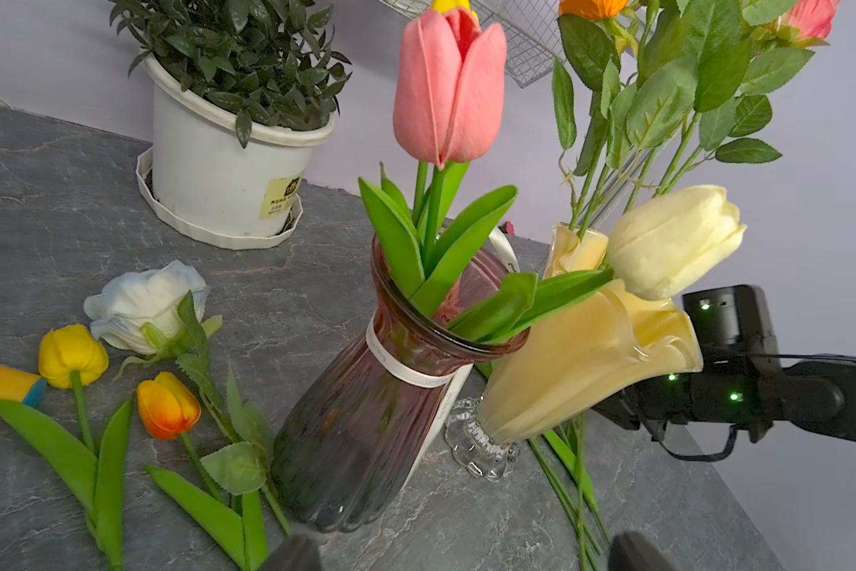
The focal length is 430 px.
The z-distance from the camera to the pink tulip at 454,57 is 12.9 centimeters.
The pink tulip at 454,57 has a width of 3.4 centimeters.
